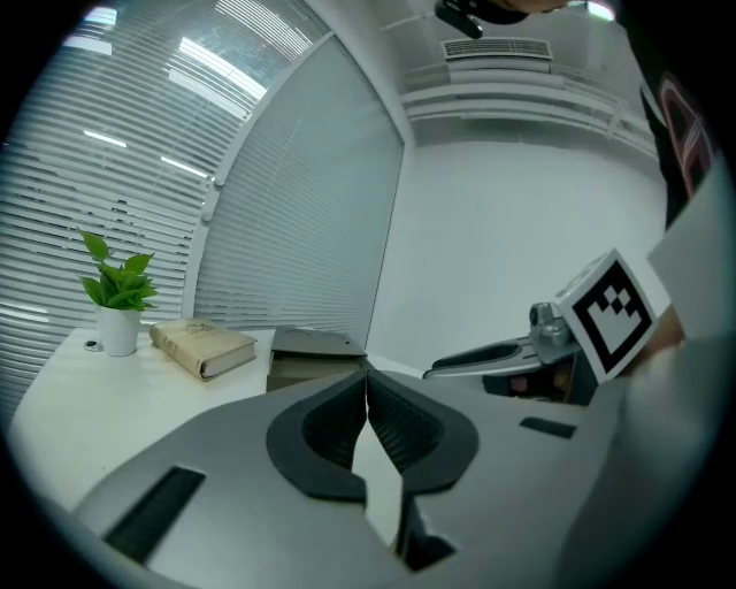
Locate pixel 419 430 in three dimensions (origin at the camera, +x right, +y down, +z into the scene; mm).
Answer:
(22, 60, 62)

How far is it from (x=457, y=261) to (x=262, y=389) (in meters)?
1.30

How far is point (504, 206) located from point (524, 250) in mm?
379

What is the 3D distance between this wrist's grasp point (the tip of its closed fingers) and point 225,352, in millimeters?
323

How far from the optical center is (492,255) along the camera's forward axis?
3.528 ft

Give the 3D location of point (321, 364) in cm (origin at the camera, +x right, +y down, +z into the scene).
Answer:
(-11.8, 18.2, 41.6)

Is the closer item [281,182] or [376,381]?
[376,381]

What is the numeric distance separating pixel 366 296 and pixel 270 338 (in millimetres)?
730

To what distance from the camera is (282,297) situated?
2.065ft

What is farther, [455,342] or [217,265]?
[455,342]

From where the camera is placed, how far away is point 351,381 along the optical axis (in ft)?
0.31

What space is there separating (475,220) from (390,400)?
1.47 meters

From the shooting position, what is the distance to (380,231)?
118.3 centimetres

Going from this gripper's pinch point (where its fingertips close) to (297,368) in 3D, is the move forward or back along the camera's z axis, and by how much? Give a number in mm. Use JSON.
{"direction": "forward", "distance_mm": 253}

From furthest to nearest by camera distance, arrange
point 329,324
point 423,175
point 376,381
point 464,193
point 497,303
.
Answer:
point 423,175
point 464,193
point 497,303
point 329,324
point 376,381

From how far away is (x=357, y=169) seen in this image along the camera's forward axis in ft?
2.78

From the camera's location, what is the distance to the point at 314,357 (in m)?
0.43

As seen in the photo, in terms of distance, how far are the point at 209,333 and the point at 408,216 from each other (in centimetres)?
144.3

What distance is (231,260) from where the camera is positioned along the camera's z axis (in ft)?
1.46

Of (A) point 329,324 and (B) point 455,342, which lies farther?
(B) point 455,342

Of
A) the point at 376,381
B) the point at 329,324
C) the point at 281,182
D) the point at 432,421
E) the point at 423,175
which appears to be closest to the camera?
the point at 432,421

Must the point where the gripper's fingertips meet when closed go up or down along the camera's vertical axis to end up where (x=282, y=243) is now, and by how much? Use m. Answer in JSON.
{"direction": "up", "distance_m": 0.235}

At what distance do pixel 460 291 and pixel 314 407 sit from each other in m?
1.27

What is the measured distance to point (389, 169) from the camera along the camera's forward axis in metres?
1.14

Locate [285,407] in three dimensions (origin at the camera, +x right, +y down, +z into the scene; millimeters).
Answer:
(-35, 50, 63)

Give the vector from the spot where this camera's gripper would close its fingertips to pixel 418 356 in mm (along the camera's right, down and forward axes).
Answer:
(360, 412, 1093)

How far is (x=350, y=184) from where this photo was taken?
0.83 meters
